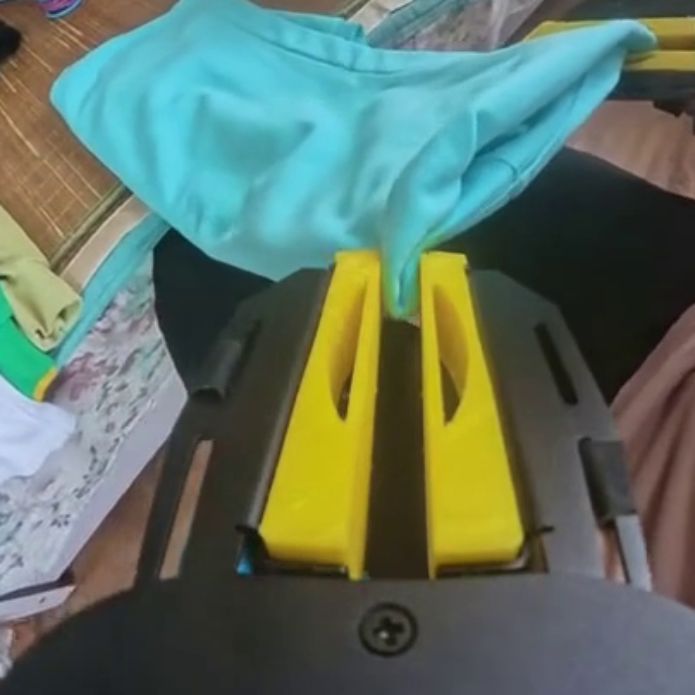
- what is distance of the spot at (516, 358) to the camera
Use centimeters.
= 8.6
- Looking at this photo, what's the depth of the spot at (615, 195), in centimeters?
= 30.4
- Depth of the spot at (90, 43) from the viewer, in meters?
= 0.519
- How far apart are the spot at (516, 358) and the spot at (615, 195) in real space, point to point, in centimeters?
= 29.2
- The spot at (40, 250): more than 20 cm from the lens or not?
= Yes
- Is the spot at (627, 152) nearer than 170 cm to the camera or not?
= Yes
